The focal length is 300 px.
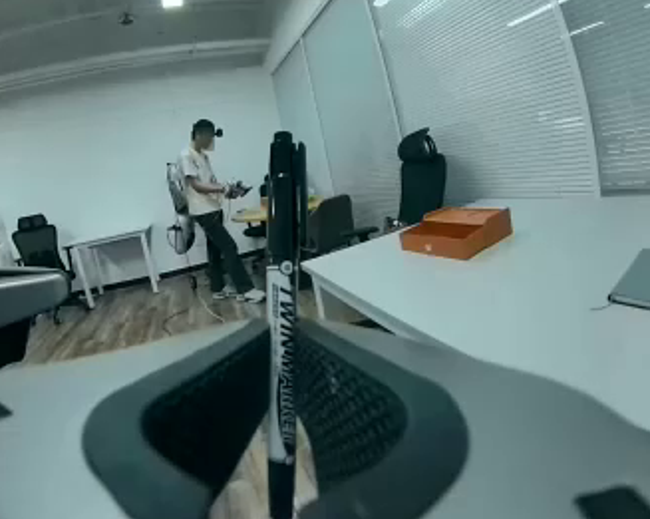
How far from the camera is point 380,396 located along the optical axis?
0.080 metres

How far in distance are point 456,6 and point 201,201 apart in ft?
7.578

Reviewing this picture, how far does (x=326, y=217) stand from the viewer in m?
2.317

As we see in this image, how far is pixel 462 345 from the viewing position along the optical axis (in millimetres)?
499

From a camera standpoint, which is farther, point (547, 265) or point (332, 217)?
point (332, 217)

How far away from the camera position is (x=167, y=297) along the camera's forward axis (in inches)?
117.95

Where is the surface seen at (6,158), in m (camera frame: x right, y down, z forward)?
(-4.006, -0.990, 2.410)

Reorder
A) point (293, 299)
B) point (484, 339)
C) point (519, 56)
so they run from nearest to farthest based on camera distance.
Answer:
point (293, 299), point (484, 339), point (519, 56)

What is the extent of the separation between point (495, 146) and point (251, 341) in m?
1.565

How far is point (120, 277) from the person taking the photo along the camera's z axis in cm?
338.5

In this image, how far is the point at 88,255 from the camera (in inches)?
123.51

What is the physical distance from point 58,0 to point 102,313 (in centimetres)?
383.9

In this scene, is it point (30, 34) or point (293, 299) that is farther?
point (30, 34)

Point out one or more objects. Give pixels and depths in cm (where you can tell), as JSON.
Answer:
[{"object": "box", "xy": [456, 233]}, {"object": "black marker pen", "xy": [281, 313], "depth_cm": 11.3}]

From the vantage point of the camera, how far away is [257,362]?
0.106 metres

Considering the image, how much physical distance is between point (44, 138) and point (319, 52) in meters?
3.531

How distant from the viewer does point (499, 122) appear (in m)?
1.224

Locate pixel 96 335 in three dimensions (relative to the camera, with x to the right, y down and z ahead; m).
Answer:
(-1.944, 0.781, 2.263)
